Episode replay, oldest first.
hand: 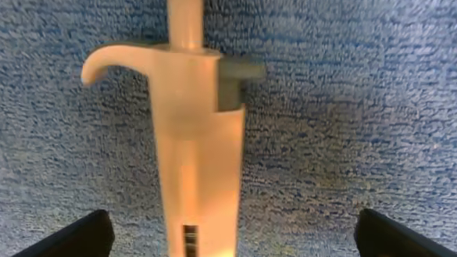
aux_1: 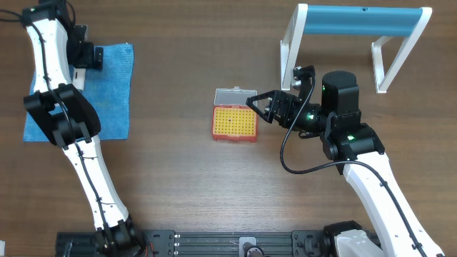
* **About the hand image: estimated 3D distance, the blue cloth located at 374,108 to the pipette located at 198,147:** 7 cm
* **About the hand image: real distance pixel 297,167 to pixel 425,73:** 6 cm
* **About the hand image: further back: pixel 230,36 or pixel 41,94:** pixel 41,94
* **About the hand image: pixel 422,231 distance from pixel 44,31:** 19 cm
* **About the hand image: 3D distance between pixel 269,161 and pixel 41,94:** 11 cm
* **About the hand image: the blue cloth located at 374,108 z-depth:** 10 cm
